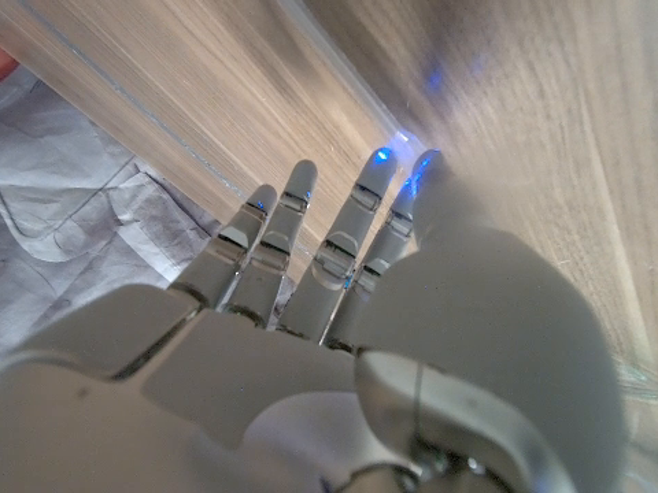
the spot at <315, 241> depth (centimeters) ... 41
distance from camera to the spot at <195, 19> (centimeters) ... 18
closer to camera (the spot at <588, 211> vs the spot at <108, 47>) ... spot at <588, 211>
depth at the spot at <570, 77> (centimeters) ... 11
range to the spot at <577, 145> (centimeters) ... 13
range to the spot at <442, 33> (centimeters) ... 12
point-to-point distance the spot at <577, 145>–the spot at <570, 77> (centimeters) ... 3
